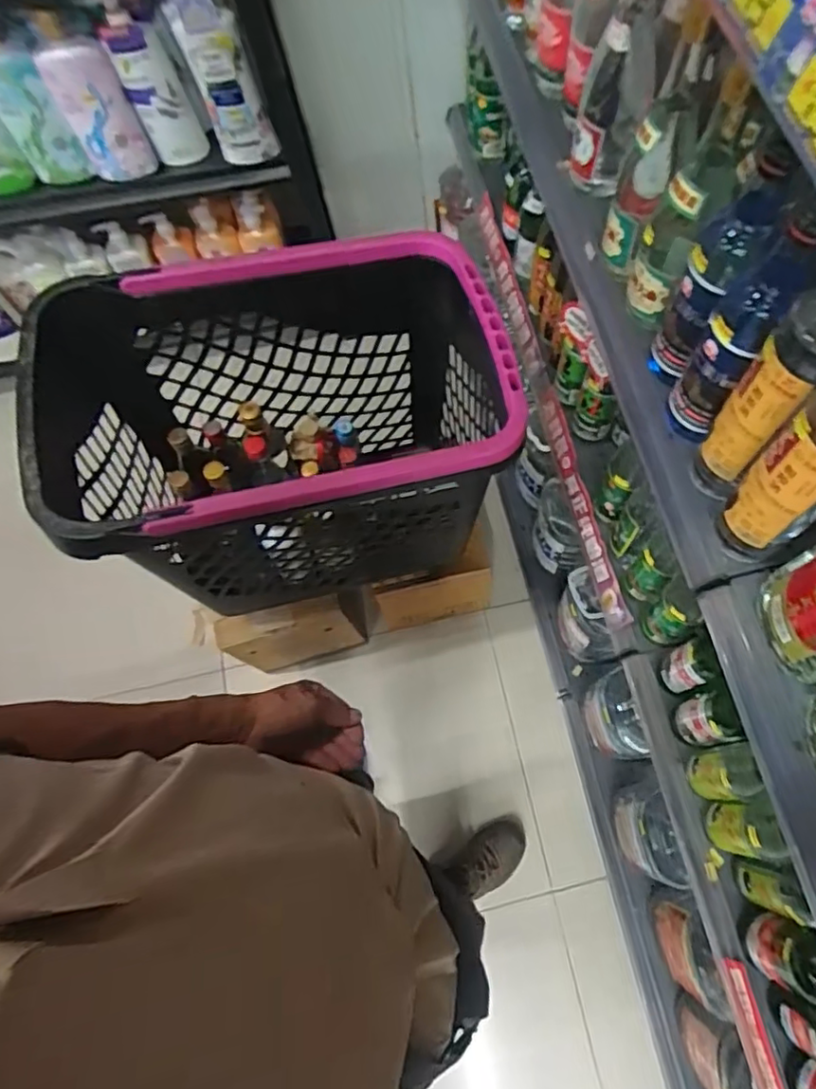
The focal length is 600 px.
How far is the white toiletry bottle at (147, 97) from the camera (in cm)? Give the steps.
Opposite edges: (117, 7), (191, 165)
Physical size ≈ 32.2 cm
Apparent size = √((191 - 117)² + (165 - 7)²) = 174 px
Distance from the camera = focal length · physical size / apparent size = 600 · 32.2 / 174 = 111.0 cm
